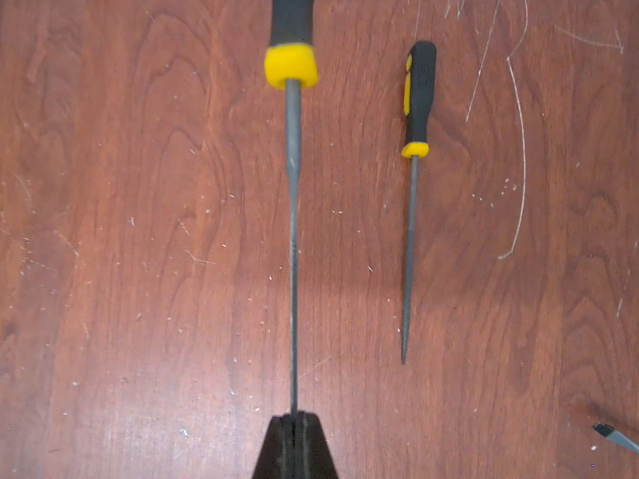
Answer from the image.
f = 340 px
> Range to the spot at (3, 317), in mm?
200mm
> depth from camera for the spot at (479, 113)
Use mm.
220mm
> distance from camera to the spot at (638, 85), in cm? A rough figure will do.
23cm
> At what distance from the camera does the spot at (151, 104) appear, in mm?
213mm
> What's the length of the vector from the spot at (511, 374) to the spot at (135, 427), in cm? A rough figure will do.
23cm
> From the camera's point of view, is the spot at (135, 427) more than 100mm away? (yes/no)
yes
